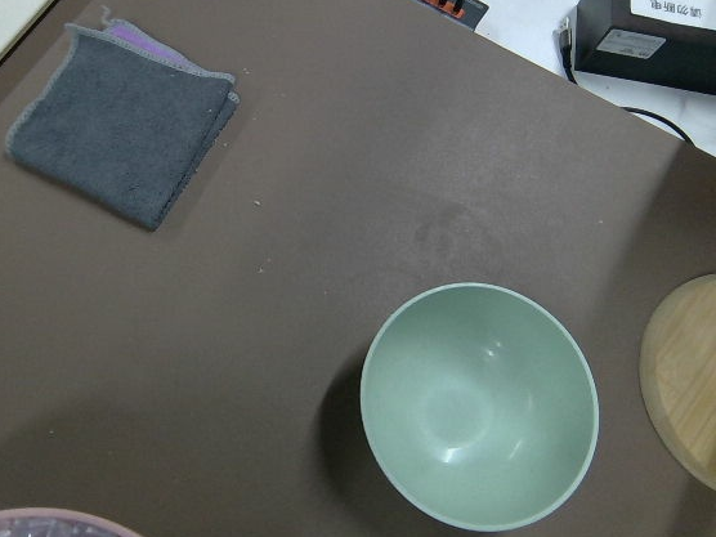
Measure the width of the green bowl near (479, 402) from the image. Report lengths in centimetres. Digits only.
13

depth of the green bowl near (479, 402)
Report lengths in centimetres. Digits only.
38

